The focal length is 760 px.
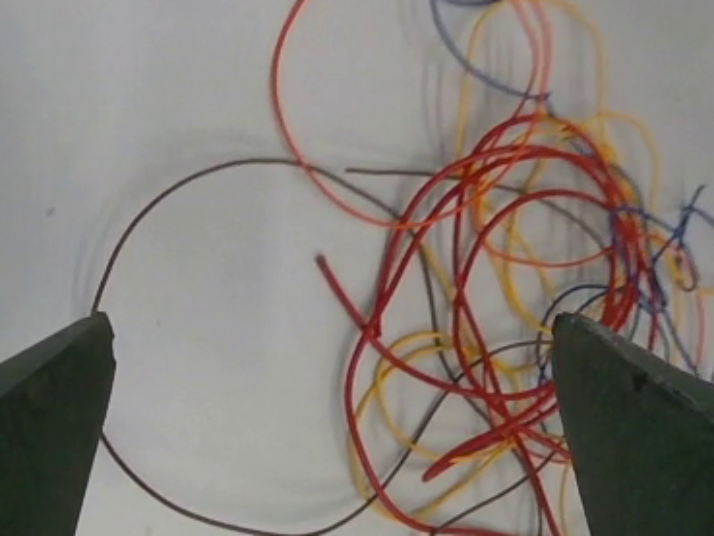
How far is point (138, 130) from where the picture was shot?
0.275 meters

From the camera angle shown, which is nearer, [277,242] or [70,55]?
[70,55]

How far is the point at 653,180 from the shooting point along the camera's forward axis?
38.7 centimetres

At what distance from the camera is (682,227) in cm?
39.6

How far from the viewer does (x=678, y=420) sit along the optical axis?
0.317 ft

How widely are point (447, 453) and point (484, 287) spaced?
0.246 feet

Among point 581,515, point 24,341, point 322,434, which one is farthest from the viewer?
point 581,515

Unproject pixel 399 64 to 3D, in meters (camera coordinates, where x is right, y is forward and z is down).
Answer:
(0.018, 0.321, -0.087)

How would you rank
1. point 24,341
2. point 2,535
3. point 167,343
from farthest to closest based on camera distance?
point 167,343 > point 24,341 > point 2,535

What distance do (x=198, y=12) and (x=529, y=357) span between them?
21.0 cm

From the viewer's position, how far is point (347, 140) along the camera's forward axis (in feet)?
1.024

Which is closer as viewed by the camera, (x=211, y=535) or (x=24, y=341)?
(x=24, y=341)

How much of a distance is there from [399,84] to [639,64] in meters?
0.140

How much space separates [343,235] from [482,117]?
0.087 m

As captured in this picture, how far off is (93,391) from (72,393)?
0.011m

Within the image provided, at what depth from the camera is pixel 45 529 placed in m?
0.116

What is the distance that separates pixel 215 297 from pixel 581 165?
0.573ft

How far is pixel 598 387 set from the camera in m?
0.124

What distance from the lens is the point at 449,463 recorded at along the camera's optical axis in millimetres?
335

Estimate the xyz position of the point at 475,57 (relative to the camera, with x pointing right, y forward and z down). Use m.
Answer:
(0.053, 0.338, -0.095)

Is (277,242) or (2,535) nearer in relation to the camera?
(2,535)

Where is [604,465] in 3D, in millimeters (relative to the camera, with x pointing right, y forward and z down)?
(39, 122, 31)

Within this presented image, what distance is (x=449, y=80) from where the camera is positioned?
332 millimetres
